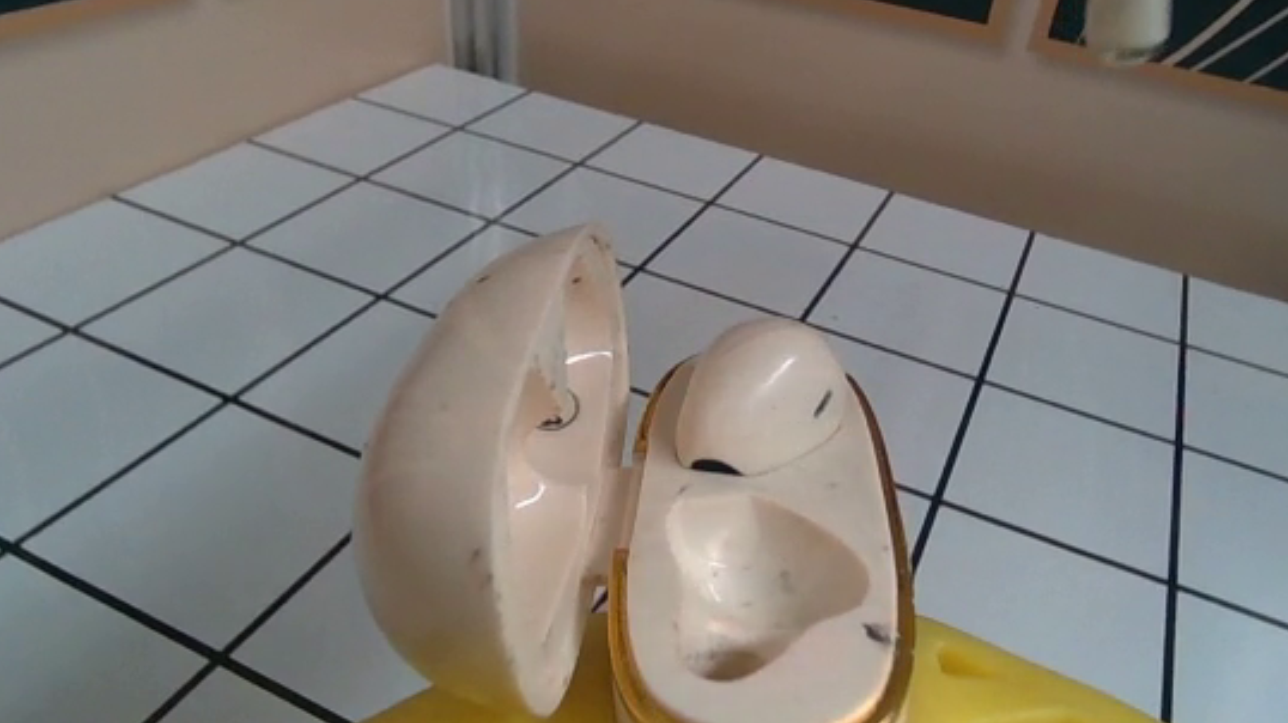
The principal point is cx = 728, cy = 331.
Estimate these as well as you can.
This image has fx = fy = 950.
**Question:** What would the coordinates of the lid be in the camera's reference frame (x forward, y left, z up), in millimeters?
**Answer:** (60, 15, -9)

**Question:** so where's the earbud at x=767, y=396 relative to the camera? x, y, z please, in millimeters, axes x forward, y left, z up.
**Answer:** (85, -4, -6)

